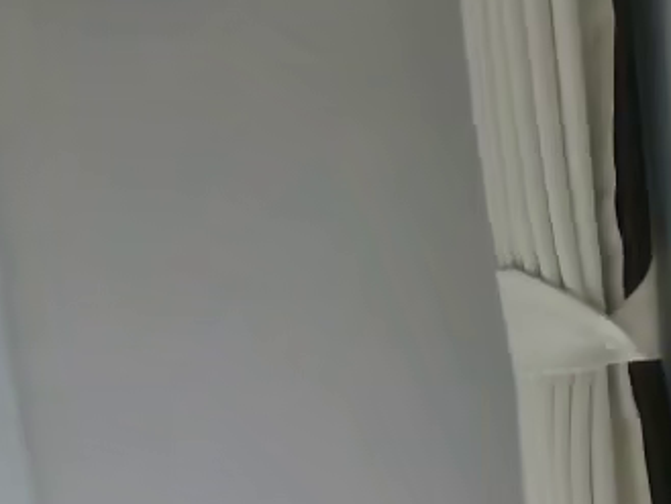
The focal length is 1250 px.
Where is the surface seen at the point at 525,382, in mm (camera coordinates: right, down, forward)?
(175, 121, 1153)

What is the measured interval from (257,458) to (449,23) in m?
0.512

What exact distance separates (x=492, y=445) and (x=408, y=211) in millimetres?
264

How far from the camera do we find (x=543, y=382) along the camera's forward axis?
3.714 ft

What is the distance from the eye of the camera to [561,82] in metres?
1.063

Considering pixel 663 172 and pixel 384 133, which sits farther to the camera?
pixel 384 133

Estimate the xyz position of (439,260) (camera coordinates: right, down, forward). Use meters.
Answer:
(0.111, 0.009, 1.324)

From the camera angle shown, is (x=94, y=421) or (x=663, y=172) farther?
(x=94, y=421)

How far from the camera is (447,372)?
1.327 m

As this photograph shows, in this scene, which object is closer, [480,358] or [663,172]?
[663,172]

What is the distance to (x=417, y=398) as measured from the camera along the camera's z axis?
133.4 centimetres

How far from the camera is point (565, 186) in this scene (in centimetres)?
108.0

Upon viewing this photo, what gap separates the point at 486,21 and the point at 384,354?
0.401 m

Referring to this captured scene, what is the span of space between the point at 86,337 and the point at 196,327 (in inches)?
4.93

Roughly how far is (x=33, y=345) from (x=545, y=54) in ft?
2.208

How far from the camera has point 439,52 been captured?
4.319ft

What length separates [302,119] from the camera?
4.409 ft

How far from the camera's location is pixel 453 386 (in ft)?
4.351

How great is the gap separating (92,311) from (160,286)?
0.267 ft

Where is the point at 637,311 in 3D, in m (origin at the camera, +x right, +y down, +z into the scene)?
(0.263, 0.052, 1.087)

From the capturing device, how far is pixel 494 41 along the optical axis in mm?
1106
